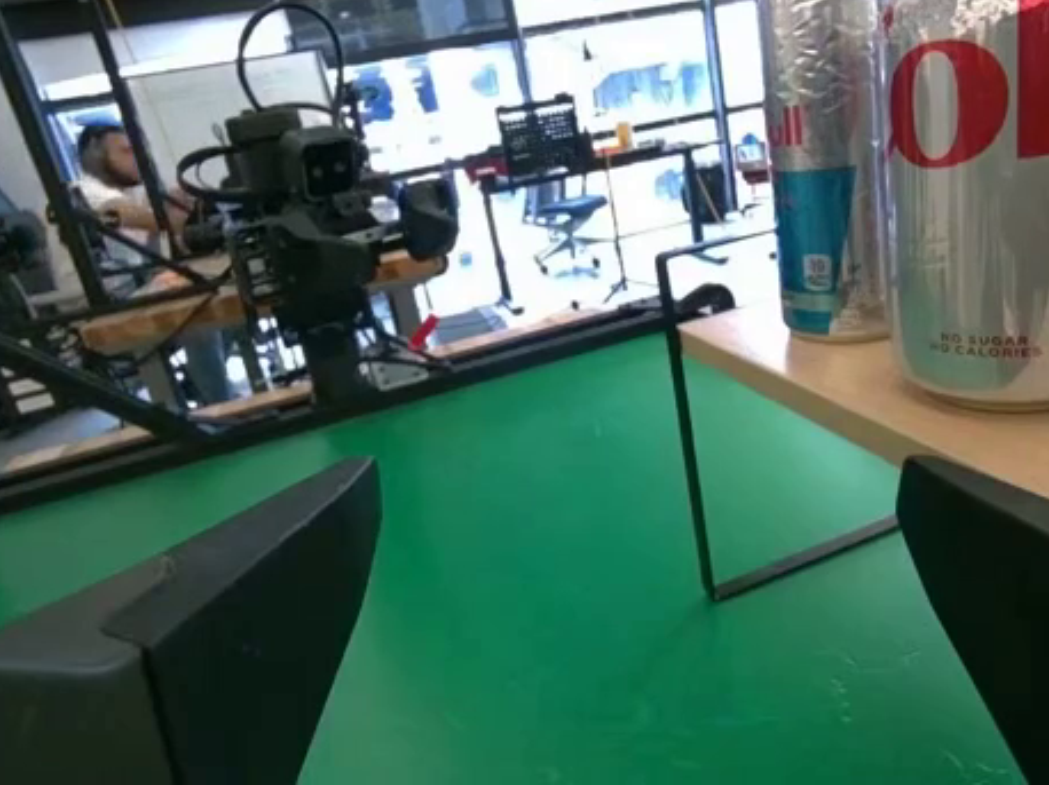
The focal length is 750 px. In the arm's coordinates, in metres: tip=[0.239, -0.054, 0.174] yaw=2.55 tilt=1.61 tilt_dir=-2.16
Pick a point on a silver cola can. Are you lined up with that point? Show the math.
Silver cola can: at (1011, 30)
Where the gripper would land if it went straight down: below the image
Offset right in the image ≈ 0.094 m
Offset up in the image ≈ 0.084 m
Image right, in the arm's axes = (cos(yaw), sin(yaw)) = (cos(2.55), sin(2.55)) = (-0.830, 0.558)
Image up, in the arm's axes = (-sin(yaw), cos(yaw)) = (-0.558, -0.830)
Move = offset right * image right + offset up * image up = 0.094 * (-0.830, 0.558) + 0.084 * (-0.558, -0.830) = (-0.125, -0.017) m
New position = tip + move = (0.239, -0.054) + (-0.125, -0.017) = (0.114, -0.071) m
Distance to move = sqrt((-0.125)^2 + (-0.017)^2) = 0.126 m
Lined up (within 0.02 m)? 0.126 >= 0.02, so no
